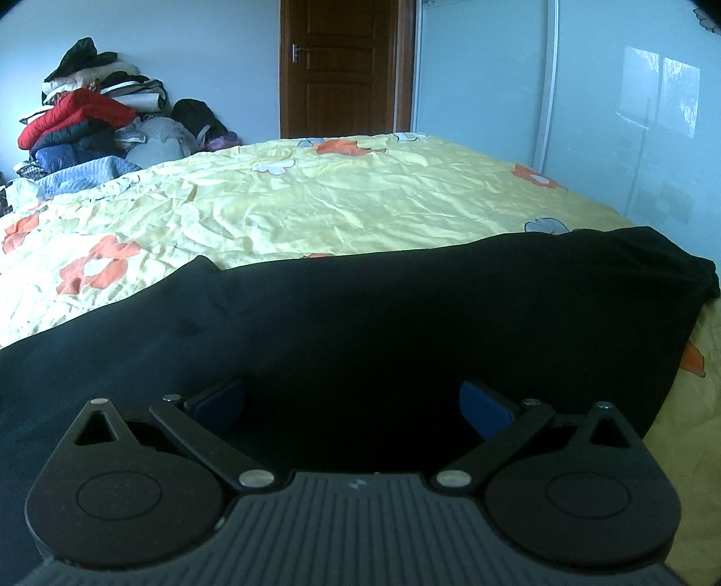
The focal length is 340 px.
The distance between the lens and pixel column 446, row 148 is 553 millimeters.
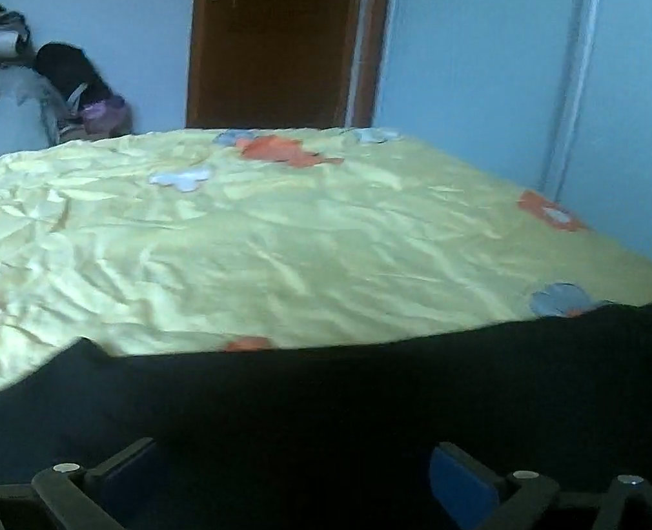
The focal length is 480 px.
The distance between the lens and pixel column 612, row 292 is 356 millimeters.
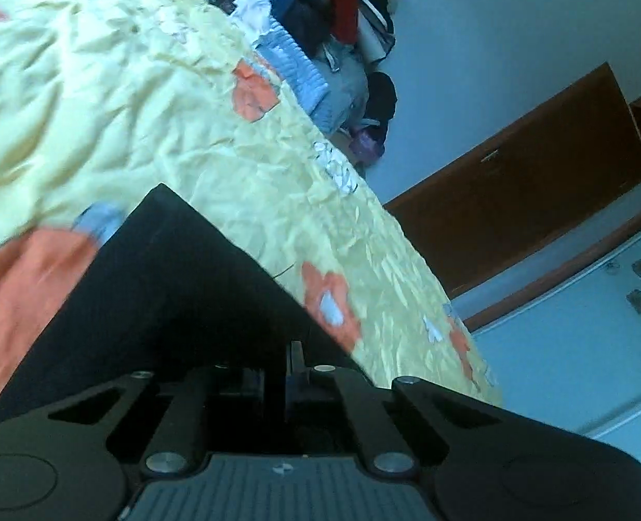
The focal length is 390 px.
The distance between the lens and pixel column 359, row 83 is 1881 millimeters.
